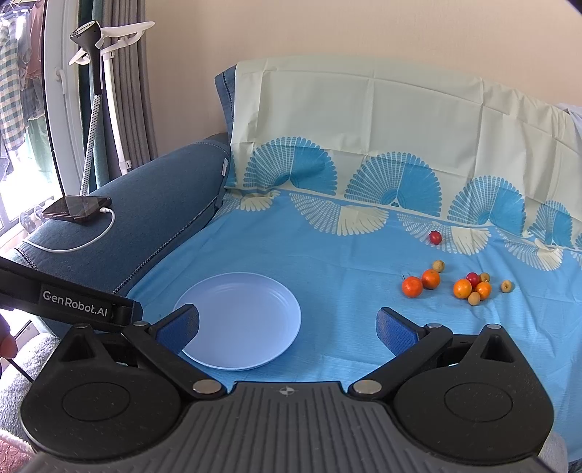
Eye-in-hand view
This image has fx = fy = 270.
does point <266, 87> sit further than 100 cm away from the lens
no
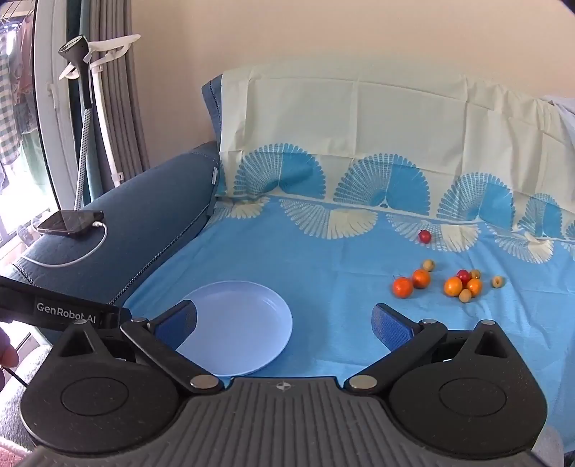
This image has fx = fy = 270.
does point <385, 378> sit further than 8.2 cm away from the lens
no
